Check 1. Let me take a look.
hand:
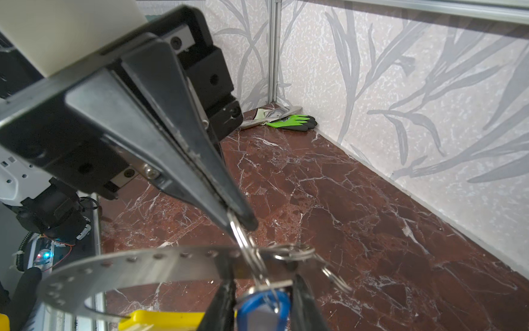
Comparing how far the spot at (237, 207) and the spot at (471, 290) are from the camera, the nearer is the spot at (237, 207).
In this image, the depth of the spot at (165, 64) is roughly 8 cm.
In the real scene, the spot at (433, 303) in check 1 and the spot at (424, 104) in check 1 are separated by 39 cm, point to point.
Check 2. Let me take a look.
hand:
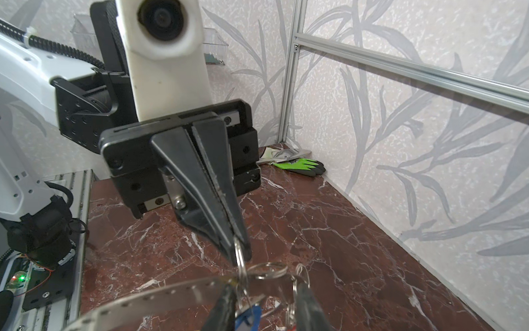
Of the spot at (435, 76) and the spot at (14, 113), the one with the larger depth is the spot at (14, 113).
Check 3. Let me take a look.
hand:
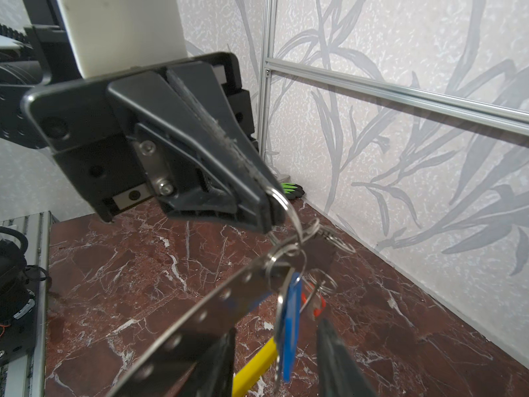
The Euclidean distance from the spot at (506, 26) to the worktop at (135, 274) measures 84 cm.
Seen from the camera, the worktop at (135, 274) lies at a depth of 52 cm.
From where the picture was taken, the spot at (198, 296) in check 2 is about 9 cm away.
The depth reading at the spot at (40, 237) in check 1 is 44 cm.
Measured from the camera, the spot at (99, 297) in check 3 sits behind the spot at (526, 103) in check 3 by 10 cm.
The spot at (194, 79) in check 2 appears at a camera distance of 15 cm.
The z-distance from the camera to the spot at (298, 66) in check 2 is 87 cm.
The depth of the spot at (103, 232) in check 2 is 54 cm.
